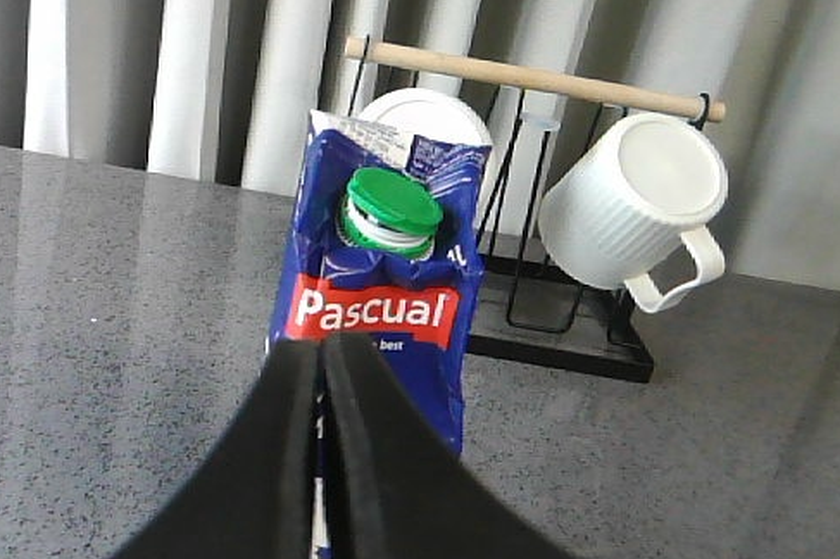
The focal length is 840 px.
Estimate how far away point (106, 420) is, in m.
0.425
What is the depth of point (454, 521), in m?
0.070
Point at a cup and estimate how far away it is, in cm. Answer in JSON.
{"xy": [644, 190], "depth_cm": 47.6}
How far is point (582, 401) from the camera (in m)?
0.514
